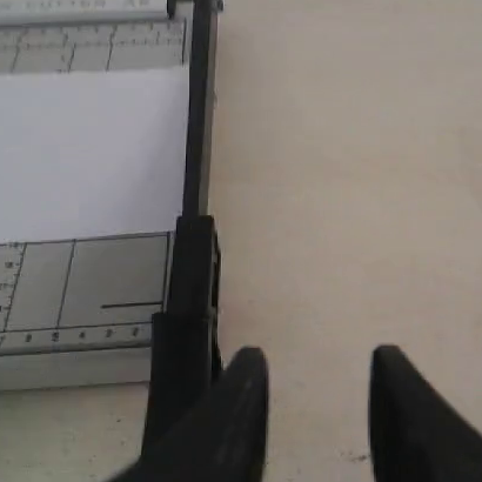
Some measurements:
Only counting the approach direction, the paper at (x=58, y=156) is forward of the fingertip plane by 16.3 centimeters.
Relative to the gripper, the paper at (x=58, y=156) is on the left.
